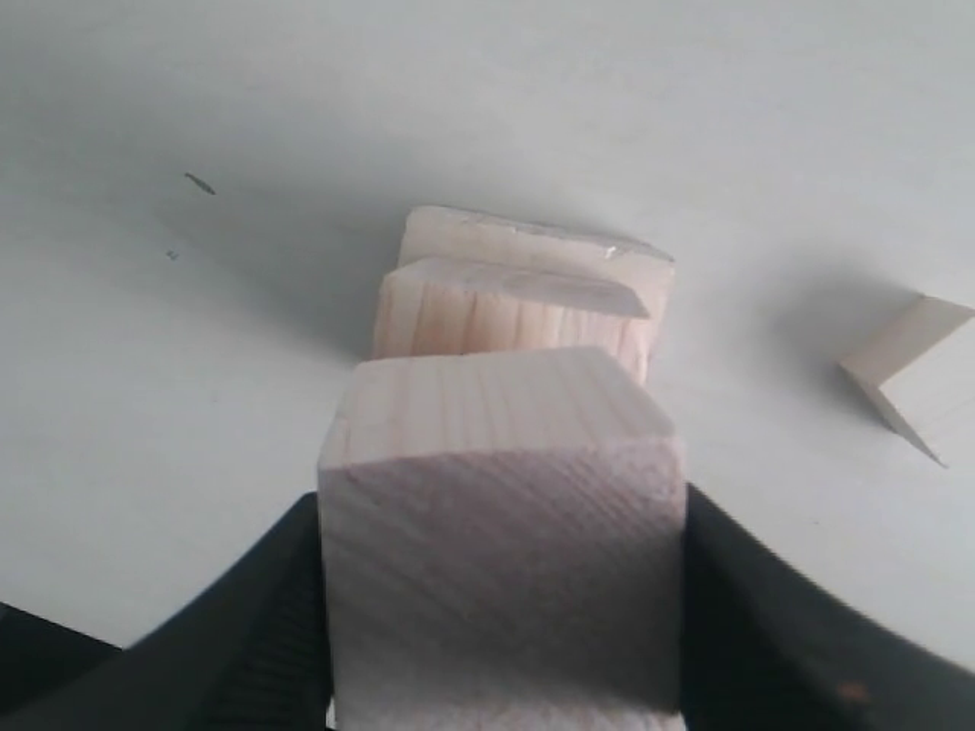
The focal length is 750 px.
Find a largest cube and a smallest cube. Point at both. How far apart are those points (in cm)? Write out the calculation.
Largest cube: pixel (503, 491), depth ≈ 9.7 cm
Smallest cube: pixel (916, 369), depth ≈ 25.0 cm
Offset across the image ≈ 14.0 cm
Depth offset = 25.0 - 9.7 = 15.3 cm
Distance = sqrt(offset across the image^2 + depth offset^2) = sqrt(14.0^2 + 15.3^2) = 20.7 cm
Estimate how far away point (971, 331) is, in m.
0.247
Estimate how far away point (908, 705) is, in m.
0.061
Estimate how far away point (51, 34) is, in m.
0.298
